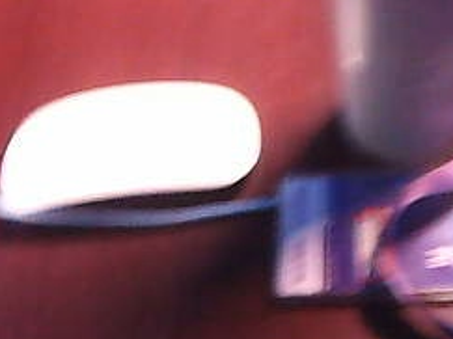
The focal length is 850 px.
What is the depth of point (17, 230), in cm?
36.4
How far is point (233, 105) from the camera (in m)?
0.397
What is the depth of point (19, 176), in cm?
37.3
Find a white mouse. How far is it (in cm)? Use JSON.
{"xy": [157, 136], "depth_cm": 38.1}
